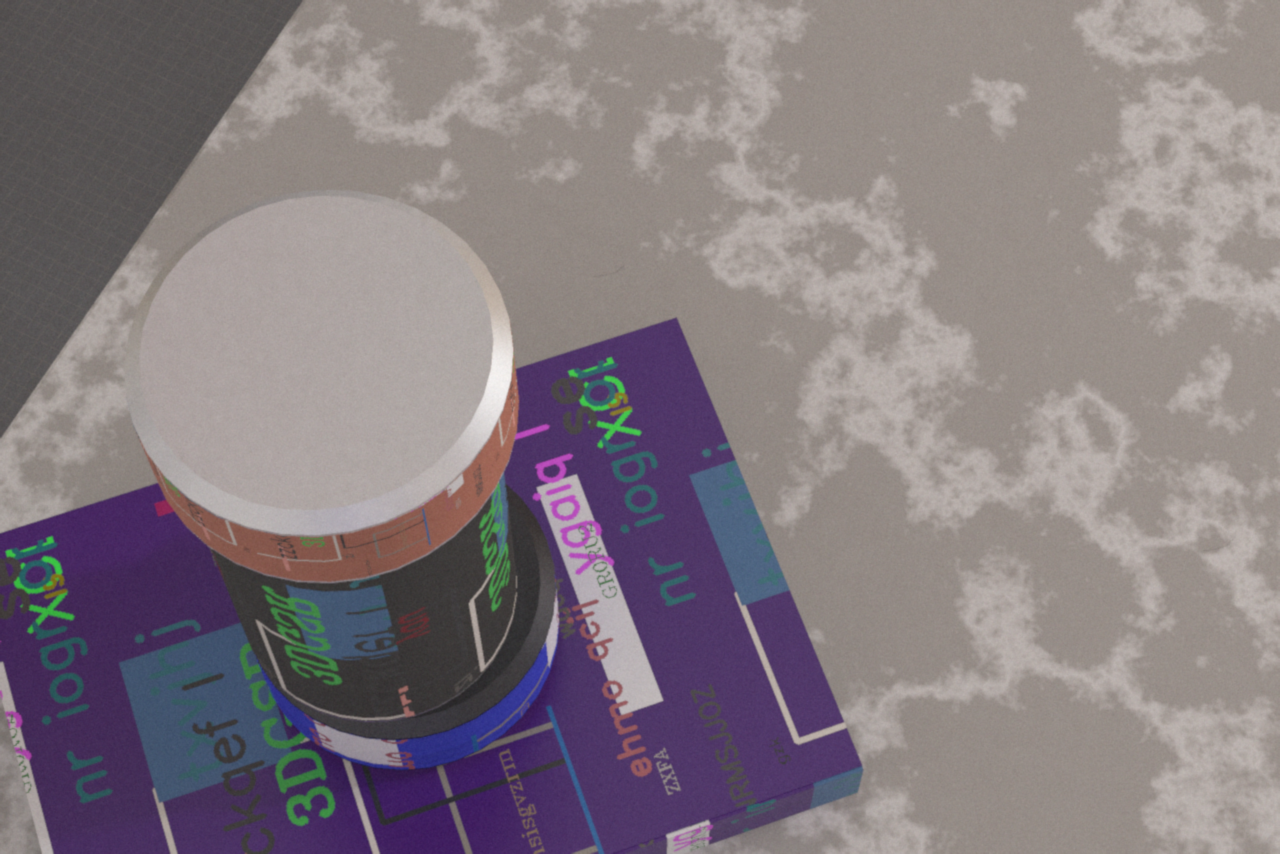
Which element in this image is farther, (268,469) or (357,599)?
(357,599)

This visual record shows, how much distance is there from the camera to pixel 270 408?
1.752 feet

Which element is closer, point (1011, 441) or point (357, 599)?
point (357, 599)

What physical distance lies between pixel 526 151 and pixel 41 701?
235 mm

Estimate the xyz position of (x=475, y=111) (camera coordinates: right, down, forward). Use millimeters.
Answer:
(-53, -102, 805)

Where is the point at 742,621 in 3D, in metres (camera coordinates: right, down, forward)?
(0.029, 0.055, 0.705)

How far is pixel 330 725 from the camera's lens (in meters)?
0.659

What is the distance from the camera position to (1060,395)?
76.0cm

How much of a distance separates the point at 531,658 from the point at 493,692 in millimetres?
14

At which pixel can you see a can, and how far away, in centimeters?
[324, 385], 53.6 centimeters

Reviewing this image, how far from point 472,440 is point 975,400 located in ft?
0.872

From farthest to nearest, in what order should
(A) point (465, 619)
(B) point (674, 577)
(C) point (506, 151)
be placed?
(C) point (506, 151) > (B) point (674, 577) > (A) point (465, 619)

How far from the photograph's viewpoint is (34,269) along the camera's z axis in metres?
1.521

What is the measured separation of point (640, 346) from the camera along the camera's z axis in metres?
0.743

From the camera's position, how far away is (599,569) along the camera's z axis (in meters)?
0.712

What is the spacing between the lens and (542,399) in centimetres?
73.6

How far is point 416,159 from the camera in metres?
0.797
